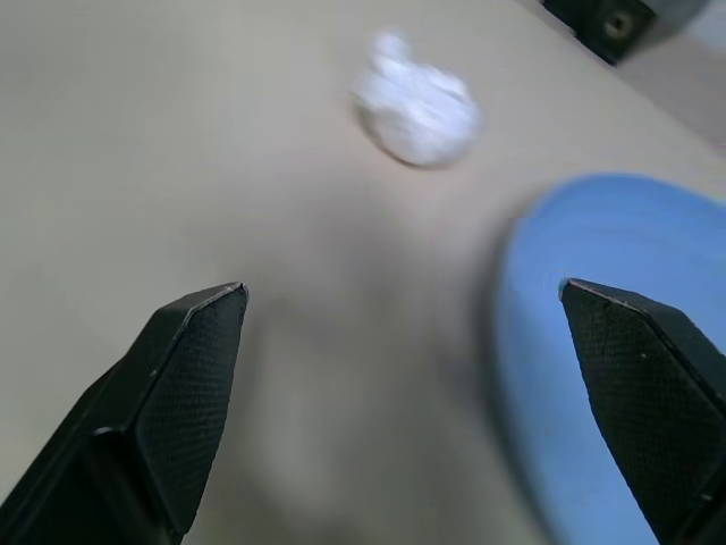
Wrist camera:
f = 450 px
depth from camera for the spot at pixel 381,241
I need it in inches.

6.2

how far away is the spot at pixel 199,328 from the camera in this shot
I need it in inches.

2.9

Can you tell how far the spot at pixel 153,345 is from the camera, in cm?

6.7

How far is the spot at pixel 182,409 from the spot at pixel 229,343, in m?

0.022

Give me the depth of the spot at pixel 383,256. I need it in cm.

15.3

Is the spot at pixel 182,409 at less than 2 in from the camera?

no

